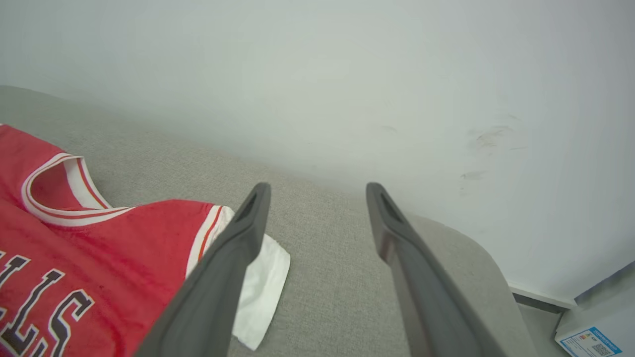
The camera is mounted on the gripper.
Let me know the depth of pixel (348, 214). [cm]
About 37.1 centimeters.
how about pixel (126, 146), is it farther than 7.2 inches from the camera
Yes.
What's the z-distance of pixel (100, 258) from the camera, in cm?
About 22.6 centimeters.
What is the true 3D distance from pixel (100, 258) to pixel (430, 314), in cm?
About 29.4 centimeters.
